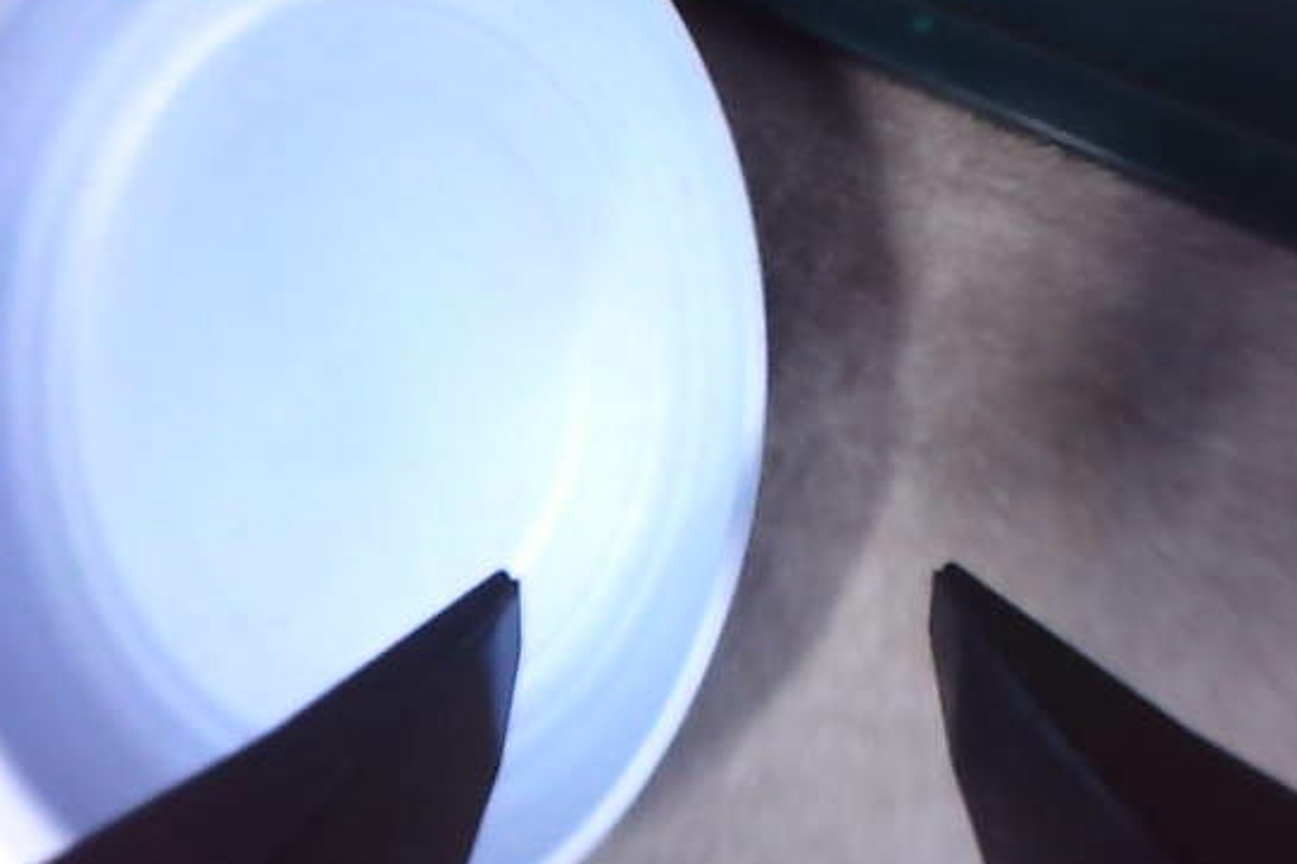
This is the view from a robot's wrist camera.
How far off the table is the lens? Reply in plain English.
The camera is at 16.0 centimeters.
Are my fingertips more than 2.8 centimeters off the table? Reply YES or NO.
YES
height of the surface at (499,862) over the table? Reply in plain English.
Its height is 2.5 centimeters.
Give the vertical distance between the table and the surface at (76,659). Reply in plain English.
It's 2.0 centimeters up.
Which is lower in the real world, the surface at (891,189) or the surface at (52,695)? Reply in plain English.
It's the surface at (891,189).
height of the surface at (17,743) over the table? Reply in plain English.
Its height is 3.3 centimeters.
